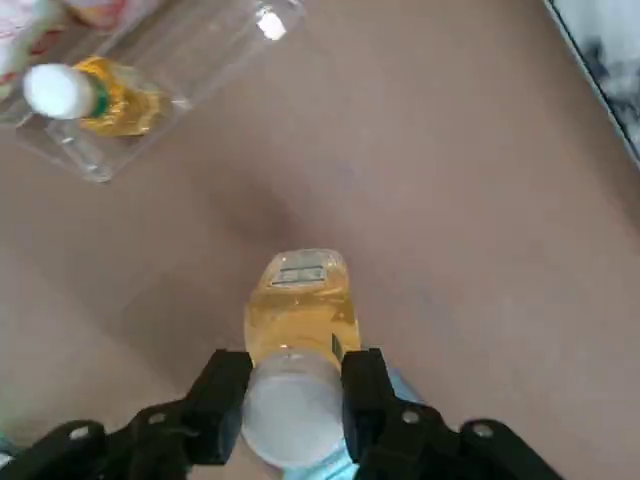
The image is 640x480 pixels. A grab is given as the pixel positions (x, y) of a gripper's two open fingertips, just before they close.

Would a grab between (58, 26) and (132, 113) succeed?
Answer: No

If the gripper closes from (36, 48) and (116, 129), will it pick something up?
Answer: Yes

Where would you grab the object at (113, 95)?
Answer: [[77, 131], [79, 55]]

